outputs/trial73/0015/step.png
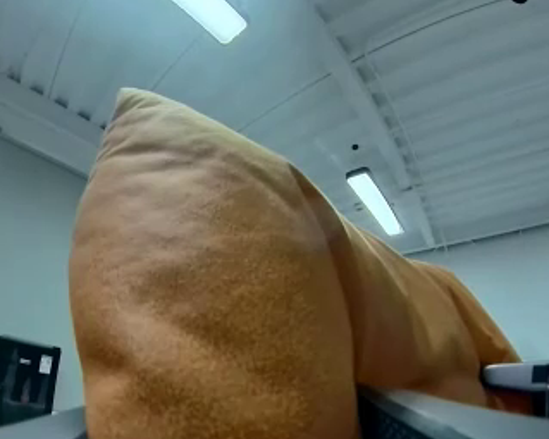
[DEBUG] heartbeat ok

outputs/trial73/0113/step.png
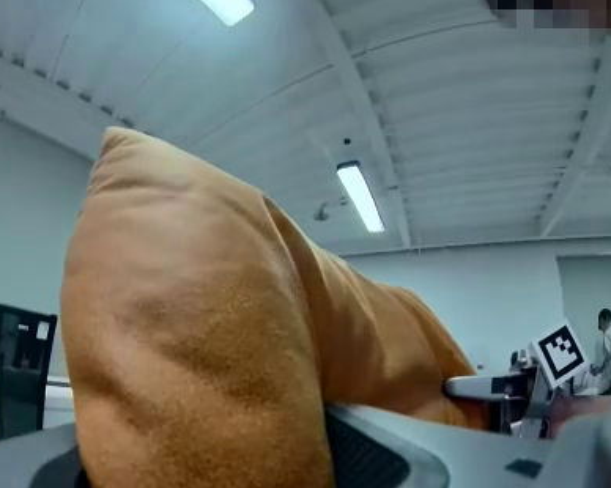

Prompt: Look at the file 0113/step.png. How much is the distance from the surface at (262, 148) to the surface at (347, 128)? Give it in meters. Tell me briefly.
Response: About 0.82 meters.

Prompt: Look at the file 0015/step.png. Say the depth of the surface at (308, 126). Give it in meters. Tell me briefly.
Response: Looks like 2.10 meters.

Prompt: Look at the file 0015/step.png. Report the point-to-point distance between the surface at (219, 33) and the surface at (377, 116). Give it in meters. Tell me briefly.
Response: roughly 1.17 meters

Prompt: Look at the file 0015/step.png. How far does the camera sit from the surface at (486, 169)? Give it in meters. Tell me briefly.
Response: Estimated at 2.22 meters.

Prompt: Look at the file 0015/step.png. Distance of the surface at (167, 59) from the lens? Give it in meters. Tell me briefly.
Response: 1.61 meters.

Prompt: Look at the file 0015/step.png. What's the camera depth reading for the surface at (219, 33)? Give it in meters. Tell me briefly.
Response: Approximately 1.16 meters.

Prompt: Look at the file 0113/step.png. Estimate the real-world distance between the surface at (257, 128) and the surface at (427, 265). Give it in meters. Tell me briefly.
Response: Just about 2.97 meters.

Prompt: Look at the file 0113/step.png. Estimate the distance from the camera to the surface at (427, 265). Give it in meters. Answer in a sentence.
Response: It's 3.56 meters away.

